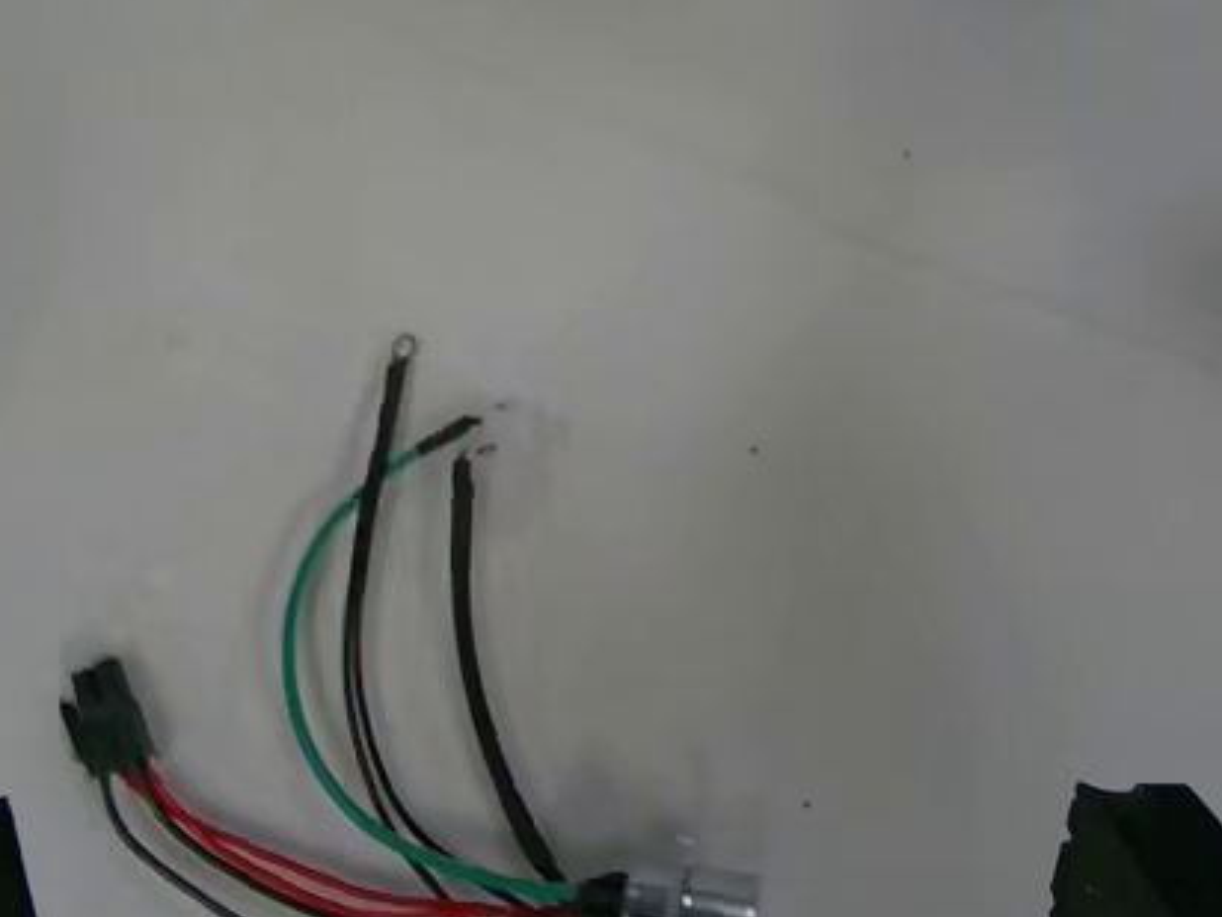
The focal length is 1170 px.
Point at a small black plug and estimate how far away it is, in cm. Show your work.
Position in the image: (105, 719)
Endpoints: (85, 669), (123, 772)
Size in the image = √((123 − 85)² + (772 − 669)²) = 110 px
True size ≈ 2.5 cm
Distance = focal length × true size / size in the image = 1170 × 2.5 / 110 = 26.6 cm
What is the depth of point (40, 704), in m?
0.271
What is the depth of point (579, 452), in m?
0.320
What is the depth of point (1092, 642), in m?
0.329
